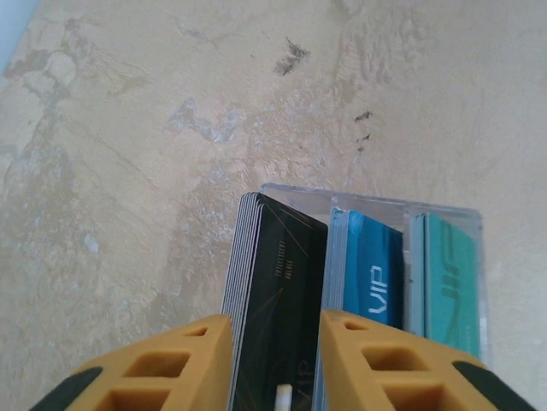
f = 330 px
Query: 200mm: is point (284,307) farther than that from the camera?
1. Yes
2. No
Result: 2
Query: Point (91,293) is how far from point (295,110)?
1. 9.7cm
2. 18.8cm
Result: 2
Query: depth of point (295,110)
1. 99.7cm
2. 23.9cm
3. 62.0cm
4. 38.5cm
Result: 2
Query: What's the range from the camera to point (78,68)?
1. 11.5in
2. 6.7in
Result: 1
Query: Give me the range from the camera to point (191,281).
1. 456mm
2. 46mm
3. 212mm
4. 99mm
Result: 3
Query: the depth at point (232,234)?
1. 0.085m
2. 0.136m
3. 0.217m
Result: 3
